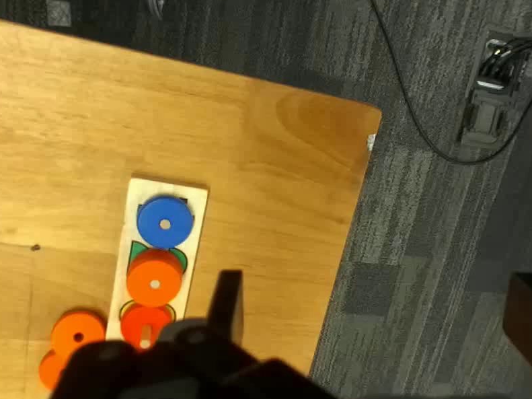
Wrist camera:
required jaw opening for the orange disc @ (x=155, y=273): 0.036 meters
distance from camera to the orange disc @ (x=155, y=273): 0.340 meters
